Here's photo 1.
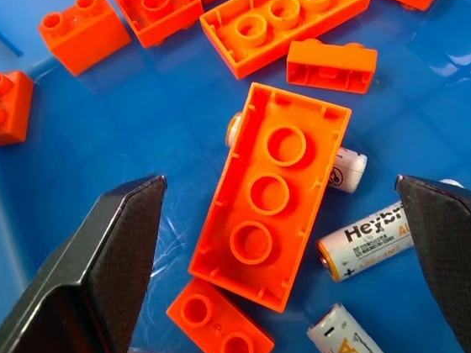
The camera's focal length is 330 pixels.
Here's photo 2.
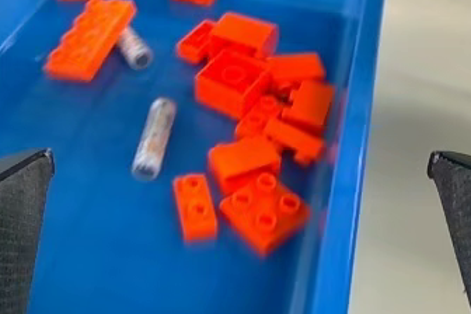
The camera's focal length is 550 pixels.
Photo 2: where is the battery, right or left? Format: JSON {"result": "left"}
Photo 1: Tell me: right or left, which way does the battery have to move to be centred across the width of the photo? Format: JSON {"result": "left"}
